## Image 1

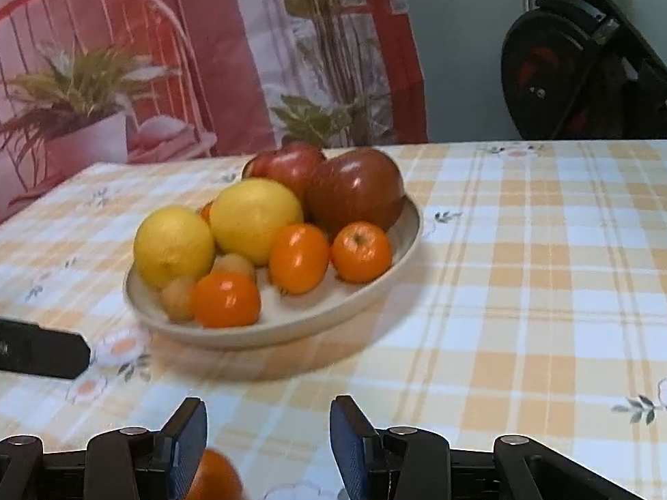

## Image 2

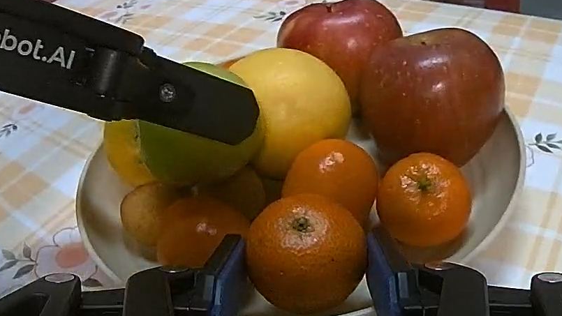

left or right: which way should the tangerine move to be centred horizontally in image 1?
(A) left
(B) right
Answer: (B)
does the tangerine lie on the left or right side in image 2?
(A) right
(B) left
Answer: (A)
